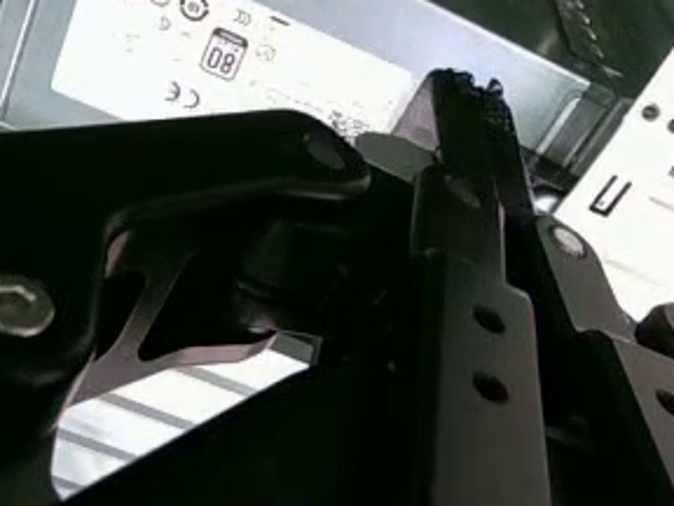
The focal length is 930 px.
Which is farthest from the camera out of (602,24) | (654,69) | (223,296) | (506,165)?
(602,24)

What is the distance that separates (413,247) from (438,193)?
0.048 feet

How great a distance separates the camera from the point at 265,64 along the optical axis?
21.8 centimetres

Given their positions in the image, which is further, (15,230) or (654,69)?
(654,69)

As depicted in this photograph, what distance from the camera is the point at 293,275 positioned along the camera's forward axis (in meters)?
0.115

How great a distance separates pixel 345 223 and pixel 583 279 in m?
0.031

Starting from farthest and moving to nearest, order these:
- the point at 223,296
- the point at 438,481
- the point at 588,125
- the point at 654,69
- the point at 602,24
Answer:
the point at 602,24 > the point at 588,125 > the point at 654,69 > the point at 223,296 > the point at 438,481

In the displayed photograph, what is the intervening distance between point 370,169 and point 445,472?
0.206 feet

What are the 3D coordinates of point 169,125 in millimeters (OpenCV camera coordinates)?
(-19, -15, 107)

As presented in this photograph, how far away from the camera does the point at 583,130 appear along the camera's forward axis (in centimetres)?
22.0

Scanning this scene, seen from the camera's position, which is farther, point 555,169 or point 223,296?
point 555,169

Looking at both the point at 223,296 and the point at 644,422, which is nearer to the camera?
the point at 644,422

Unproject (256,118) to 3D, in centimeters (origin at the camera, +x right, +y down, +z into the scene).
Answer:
(-1.0, -1.7, 11.6)

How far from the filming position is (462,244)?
108 mm

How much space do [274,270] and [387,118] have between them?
0.383 ft

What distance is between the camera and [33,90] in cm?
22.7

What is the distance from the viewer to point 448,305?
0.302ft

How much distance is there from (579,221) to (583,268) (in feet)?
0.337

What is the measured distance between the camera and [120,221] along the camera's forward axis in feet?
0.296

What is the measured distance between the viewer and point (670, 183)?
0.409m

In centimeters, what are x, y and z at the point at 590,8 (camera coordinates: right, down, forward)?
(7.4, -7.1, 26.1)

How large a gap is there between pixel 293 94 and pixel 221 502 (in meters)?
0.160

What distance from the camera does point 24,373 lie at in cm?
7.2
